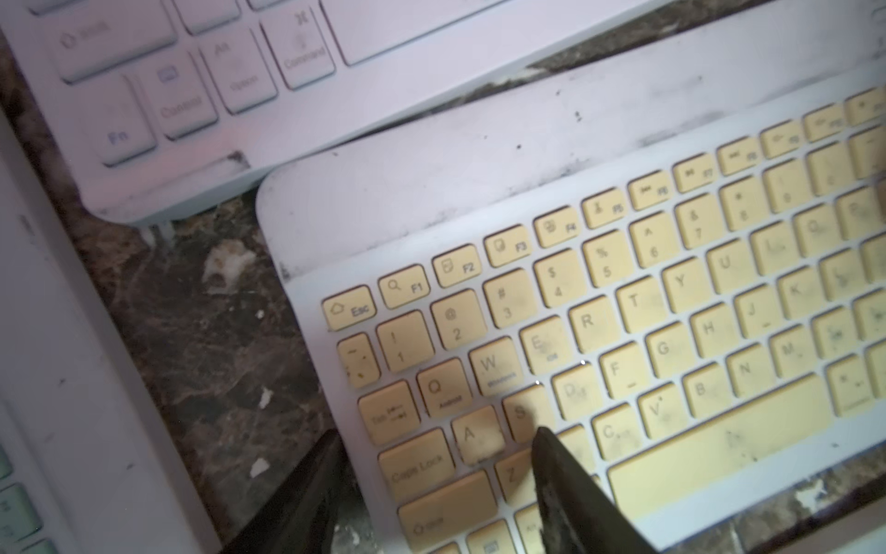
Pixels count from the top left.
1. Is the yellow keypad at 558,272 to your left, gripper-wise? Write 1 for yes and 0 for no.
0
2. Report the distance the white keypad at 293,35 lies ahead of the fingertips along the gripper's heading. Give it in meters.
0.042m
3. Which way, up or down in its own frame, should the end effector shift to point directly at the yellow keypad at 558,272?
up
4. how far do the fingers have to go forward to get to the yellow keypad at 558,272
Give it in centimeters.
2.0cm
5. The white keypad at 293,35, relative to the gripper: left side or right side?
left
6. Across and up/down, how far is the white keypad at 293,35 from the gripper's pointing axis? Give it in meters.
left: 0.039m and up: 0.103m
